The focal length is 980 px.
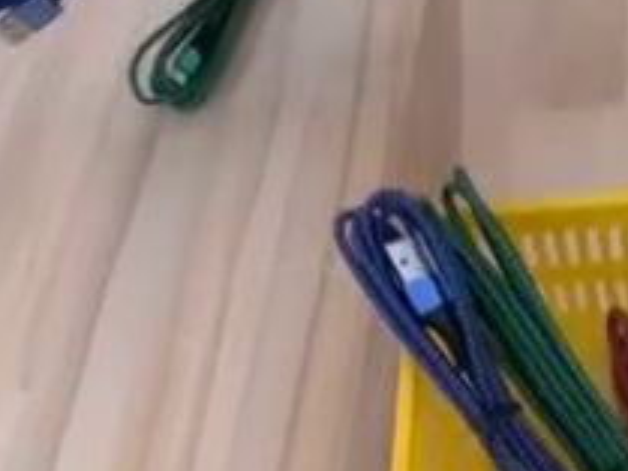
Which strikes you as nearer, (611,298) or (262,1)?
(611,298)

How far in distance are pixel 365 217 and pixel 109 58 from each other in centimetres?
25.9

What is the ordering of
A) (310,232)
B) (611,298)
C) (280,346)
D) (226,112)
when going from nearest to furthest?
1. (611,298)
2. (280,346)
3. (310,232)
4. (226,112)

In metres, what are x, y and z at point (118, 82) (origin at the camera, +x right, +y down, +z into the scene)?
(-0.088, -0.070, 0.495)

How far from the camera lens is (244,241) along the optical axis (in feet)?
1.35

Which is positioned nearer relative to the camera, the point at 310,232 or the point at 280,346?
the point at 280,346

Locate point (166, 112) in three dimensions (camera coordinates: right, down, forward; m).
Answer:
(-0.064, -0.054, 0.473)

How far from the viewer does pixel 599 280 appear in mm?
312

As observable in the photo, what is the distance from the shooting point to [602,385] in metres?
0.31

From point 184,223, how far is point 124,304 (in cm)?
4.3

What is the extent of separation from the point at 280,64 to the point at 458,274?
8.42 inches

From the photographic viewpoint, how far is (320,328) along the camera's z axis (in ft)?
1.23

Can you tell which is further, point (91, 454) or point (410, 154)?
point (410, 154)

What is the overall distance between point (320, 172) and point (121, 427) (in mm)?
130

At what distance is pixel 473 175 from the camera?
1.285 ft

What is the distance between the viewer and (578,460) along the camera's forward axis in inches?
10.77

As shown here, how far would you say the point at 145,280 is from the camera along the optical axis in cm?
41.8

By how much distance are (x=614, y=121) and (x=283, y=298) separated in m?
0.15

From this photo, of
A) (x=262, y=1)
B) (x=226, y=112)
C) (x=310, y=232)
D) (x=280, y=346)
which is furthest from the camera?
(x=262, y=1)

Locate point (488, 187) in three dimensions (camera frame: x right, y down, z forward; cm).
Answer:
(6.9, -1.9, 38.6)

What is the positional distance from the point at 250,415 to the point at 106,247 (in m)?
0.11

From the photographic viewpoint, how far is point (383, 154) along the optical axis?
0.41 metres

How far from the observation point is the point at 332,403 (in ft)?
1.16
